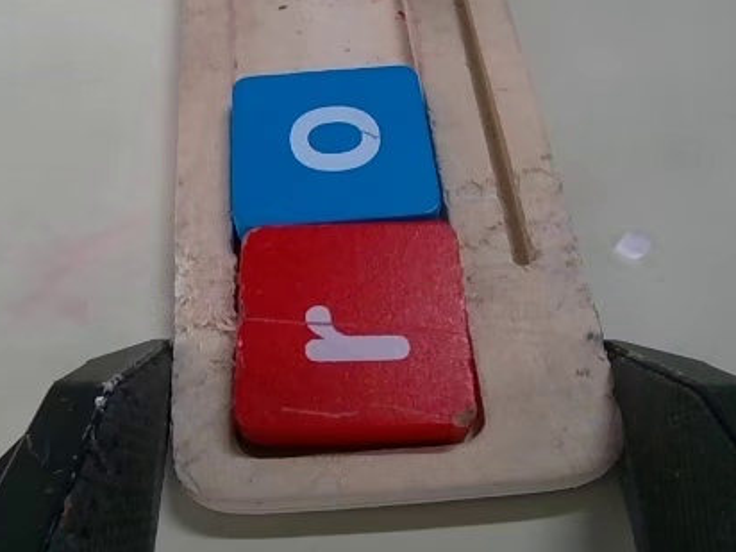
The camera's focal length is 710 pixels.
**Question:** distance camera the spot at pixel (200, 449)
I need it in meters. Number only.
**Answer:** 0.090

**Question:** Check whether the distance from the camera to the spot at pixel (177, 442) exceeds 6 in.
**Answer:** no

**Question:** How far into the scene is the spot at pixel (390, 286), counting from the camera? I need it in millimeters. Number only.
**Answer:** 99

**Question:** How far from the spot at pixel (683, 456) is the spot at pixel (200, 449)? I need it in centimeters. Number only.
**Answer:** 5.8

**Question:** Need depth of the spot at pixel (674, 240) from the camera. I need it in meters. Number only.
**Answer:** 0.117

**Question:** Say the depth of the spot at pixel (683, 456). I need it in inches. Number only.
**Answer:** 3.2

